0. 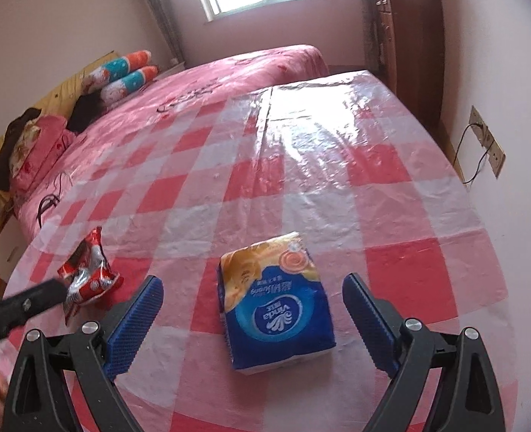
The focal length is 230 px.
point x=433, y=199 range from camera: 15 centimetres
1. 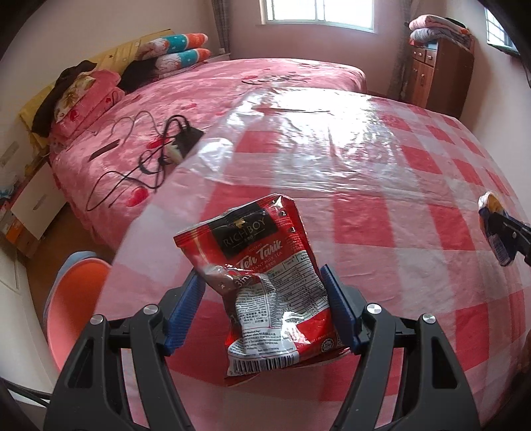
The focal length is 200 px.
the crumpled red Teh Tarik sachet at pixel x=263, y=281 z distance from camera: 10 centimetres
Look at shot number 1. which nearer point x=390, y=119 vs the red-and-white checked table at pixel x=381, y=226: The red-and-white checked table at pixel x=381, y=226
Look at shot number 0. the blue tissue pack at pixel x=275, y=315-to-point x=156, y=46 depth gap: 207 centimetres
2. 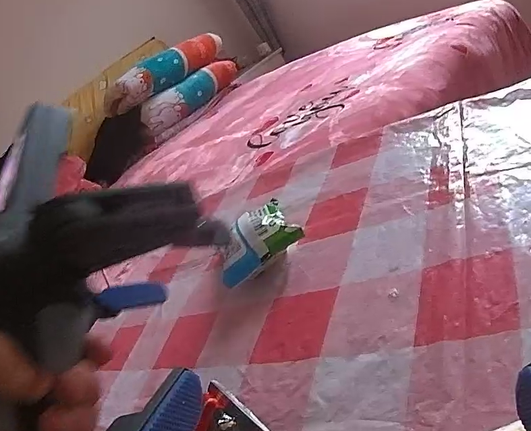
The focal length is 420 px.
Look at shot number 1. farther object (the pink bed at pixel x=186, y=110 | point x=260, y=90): The pink bed at pixel x=186, y=110
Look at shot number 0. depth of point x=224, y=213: 20 centimetres
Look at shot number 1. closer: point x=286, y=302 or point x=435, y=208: Point x=286, y=302
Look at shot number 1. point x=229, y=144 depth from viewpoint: 24 centimetres
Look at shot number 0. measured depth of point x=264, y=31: 191 centimetres
